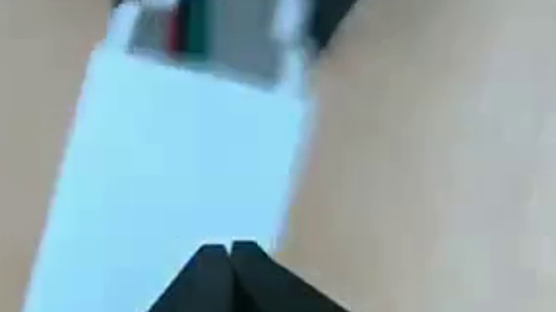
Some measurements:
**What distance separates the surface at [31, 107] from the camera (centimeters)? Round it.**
18 cm

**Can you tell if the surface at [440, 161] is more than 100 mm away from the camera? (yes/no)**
Yes

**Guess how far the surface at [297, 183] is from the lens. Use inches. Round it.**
7 in

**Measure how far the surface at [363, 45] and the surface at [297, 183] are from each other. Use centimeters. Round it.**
5 cm

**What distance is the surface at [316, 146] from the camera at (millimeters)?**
192 mm

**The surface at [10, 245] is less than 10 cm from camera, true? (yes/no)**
No

